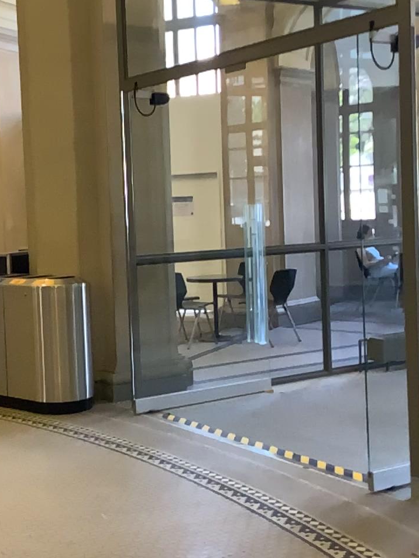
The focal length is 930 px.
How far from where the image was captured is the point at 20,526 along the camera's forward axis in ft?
14.5

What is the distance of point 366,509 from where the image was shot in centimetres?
457

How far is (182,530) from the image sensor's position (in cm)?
436

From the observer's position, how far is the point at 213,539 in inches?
167
